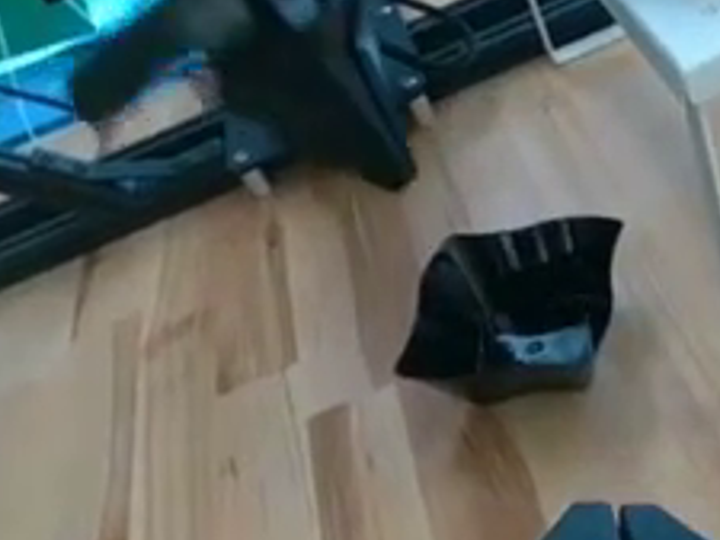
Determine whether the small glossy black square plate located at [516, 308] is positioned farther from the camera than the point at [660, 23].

yes

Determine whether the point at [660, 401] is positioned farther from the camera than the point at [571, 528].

yes

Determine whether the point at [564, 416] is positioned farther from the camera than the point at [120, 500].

no

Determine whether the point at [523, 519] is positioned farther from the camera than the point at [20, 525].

no

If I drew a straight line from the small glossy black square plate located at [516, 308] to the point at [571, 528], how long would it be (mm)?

about 348 millimeters

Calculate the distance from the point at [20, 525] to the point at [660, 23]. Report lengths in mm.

about 373 millimeters

